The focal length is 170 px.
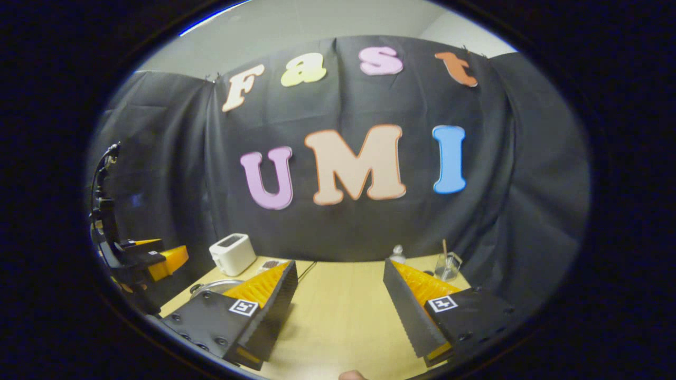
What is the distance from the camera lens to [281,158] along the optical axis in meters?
0.67

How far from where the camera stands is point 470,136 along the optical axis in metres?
0.53

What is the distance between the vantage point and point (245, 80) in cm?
63.9

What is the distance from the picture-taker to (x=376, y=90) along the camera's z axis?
560 mm

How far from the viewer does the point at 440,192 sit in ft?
1.97

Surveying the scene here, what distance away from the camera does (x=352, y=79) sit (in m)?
0.57

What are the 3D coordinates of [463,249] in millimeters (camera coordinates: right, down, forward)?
(619, 309, 635)

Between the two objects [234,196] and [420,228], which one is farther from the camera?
[234,196]

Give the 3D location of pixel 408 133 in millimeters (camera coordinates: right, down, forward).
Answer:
(265, -265, 575)

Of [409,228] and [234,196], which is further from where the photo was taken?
[234,196]

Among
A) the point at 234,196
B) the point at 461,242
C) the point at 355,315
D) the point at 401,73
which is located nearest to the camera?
the point at 355,315

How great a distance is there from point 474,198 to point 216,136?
1339 mm

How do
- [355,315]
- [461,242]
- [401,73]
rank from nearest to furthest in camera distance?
[355,315] < [401,73] < [461,242]

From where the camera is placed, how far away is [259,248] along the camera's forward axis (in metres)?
0.78

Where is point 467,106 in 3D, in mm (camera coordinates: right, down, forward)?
(572, -447, 494)

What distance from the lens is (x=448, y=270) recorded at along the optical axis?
449mm

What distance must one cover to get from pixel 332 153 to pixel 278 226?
44.3 cm

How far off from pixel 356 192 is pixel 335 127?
29.9cm

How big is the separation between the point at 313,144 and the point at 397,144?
1.057 ft

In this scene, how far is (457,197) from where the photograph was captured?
1.947ft

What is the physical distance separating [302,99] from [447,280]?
39.16 inches

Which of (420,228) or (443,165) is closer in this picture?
(443,165)

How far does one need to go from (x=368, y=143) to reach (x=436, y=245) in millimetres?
579
